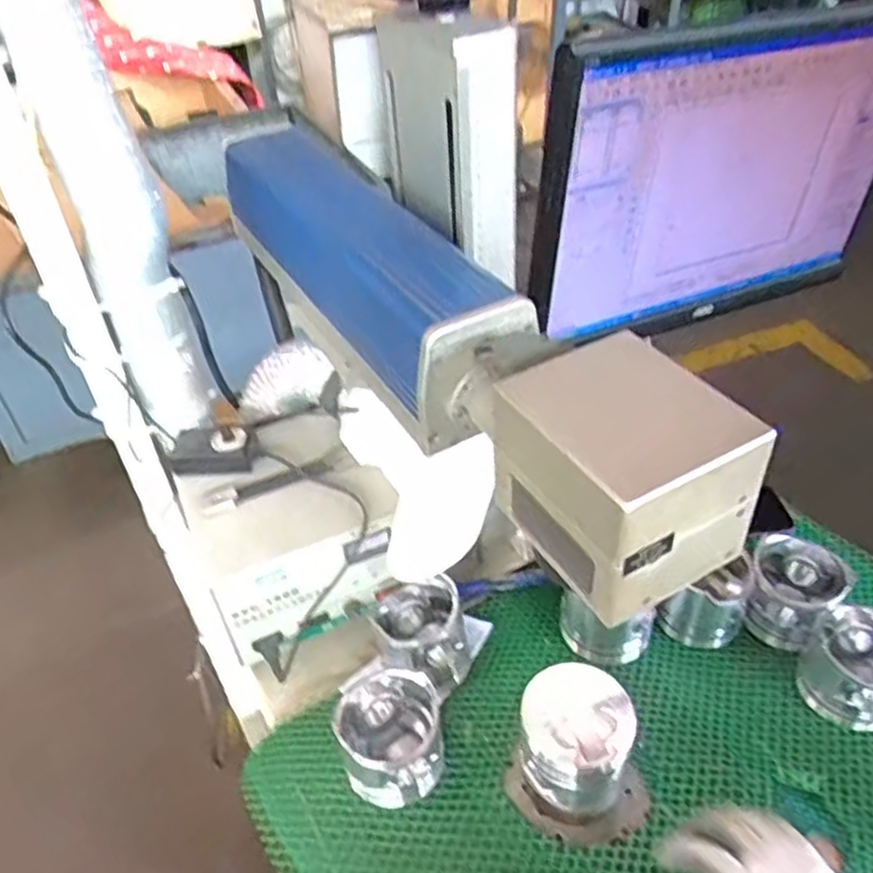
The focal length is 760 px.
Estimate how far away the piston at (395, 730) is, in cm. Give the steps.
Opposite edges: (389, 668), (389, 810)
True size: about 12.6 cm
Apparent size = 810 - 668 = 142 px
Depth = focal length * true size / apparent size = 760 * 12.6 / 142 = 67.4 cm
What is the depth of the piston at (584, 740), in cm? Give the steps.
Opposite edges: (577, 662), (577, 819)
True size: about 13.3 cm
Apparent size = 819 - 662 = 157 px
Depth = focal length * true size / apparent size = 760 * 13.3 / 157 = 64.4 cm
